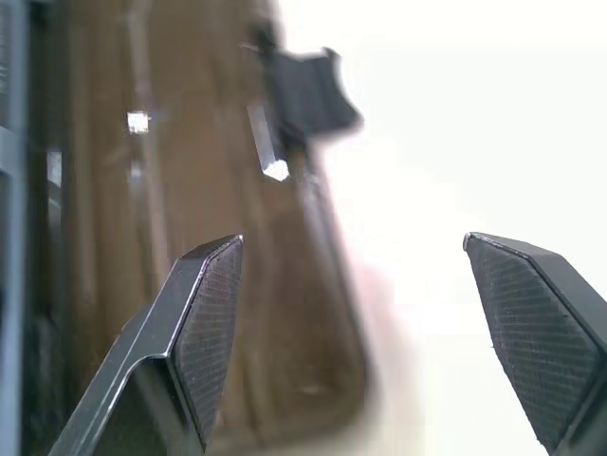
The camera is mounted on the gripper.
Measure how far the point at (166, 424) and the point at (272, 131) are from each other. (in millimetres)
Around 111 millimetres.
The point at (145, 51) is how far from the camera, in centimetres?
Around 16.1 centimetres.
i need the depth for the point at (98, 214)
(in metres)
0.136 metres.
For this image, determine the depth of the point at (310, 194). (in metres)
It's about 0.138 metres away.
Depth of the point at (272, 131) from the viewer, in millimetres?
The camera is 146 millimetres from the point at (272, 131).
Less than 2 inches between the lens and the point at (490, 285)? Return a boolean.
False
